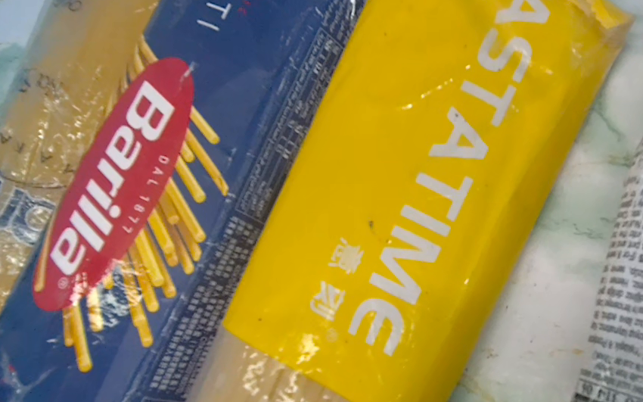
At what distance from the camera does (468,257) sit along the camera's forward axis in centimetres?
14.2

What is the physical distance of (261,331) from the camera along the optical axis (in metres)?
0.161

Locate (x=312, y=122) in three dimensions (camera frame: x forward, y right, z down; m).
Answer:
(0.193, -0.001, -0.025)

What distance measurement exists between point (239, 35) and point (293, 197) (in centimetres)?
5.6

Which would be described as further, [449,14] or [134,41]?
[134,41]

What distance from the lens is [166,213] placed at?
18.5cm

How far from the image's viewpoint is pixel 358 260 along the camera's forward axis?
0.152 metres

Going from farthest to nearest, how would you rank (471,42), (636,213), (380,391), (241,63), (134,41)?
(134,41), (241,63), (471,42), (380,391), (636,213)

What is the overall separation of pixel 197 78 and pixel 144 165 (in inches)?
1.24

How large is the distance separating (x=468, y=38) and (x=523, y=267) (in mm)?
69

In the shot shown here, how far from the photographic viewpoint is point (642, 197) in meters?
0.117

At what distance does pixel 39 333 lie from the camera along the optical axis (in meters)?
0.185

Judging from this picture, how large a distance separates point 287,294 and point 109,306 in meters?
0.056

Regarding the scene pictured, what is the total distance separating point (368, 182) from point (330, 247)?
0.070 ft

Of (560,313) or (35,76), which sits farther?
(35,76)

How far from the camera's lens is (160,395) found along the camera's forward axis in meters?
0.178

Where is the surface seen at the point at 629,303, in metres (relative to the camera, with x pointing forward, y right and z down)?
(0.109, 0.074, 0.022)

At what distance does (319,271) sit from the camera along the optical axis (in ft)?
0.518

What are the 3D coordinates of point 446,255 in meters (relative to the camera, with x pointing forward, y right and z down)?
(0.143, 0.035, 0.014)

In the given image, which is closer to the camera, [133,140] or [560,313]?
[560,313]

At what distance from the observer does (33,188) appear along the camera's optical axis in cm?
23.5

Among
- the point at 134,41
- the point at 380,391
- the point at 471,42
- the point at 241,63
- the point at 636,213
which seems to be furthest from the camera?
the point at 134,41

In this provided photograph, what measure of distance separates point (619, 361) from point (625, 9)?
0.121 meters
